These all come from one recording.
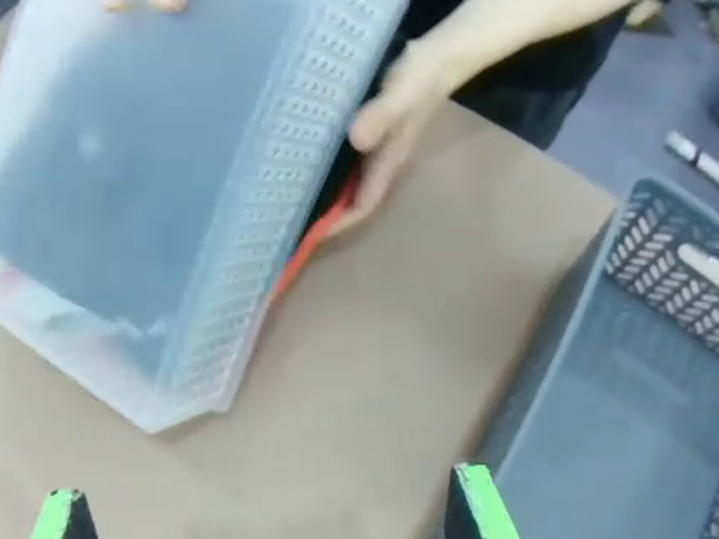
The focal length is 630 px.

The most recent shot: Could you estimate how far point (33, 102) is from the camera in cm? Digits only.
32.5
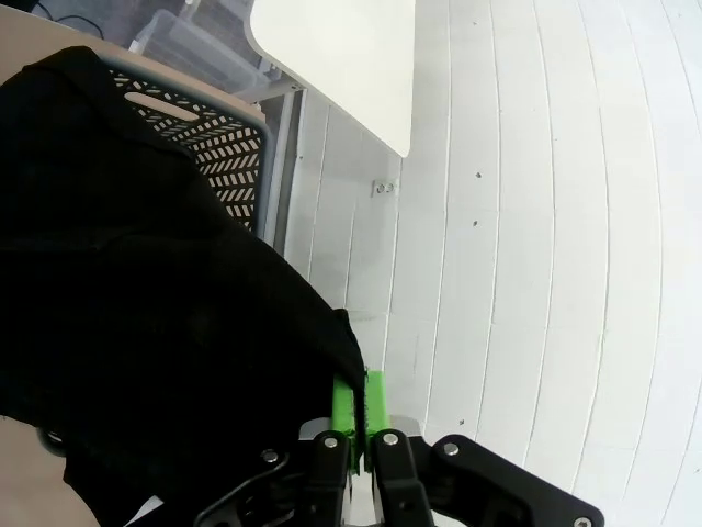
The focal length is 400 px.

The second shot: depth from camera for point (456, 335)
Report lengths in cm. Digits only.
136.6
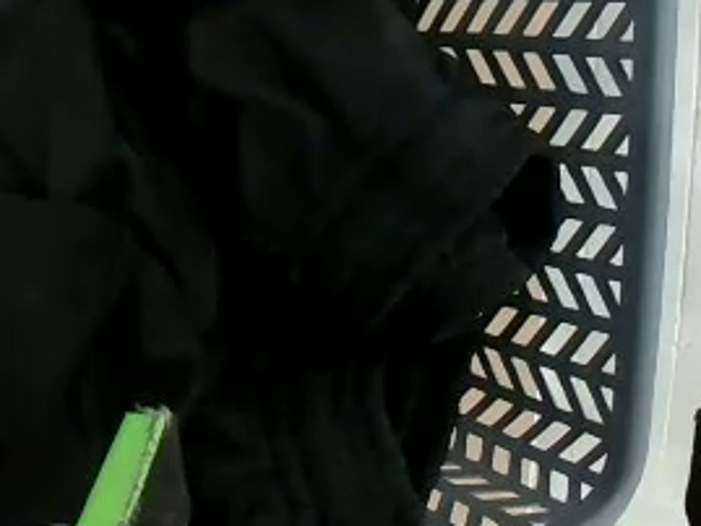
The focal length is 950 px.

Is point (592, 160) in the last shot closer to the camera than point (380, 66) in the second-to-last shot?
yep
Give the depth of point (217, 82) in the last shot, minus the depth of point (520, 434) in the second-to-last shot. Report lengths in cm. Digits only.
-98.2
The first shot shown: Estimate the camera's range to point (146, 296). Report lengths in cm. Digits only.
32.4
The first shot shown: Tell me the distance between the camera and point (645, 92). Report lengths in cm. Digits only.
196.9
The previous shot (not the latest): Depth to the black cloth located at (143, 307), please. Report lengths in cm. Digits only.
18.7
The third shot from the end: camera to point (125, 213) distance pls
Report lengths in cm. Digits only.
32.0
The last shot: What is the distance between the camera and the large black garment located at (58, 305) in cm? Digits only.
14.7
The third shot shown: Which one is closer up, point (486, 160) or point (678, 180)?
point (486, 160)
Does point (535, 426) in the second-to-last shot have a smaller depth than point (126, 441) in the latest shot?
nope
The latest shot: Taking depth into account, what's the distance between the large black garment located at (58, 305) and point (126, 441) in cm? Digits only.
2.6
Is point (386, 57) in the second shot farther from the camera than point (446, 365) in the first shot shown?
yep
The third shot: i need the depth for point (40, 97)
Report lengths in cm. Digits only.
14.2
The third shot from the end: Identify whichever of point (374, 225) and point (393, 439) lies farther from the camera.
point (374, 225)
